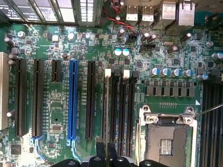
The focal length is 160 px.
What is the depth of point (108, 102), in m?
0.191
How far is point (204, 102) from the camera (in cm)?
19.5
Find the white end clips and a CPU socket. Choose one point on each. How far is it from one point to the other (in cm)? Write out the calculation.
White end clips: at (108, 72), depth ≈ 17.3 cm
CPU socket: at (168, 139), depth ≈ 19.4 cm
Offset in the image plane ≈ 10.9 cm
Depth offset = 19.4 - 17.3 = 2.1 cm
Distance = √(offset in the image plane² + depth offset²) = √(10.9² + 2.1²) = 11.1 cm
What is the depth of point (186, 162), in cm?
19.6
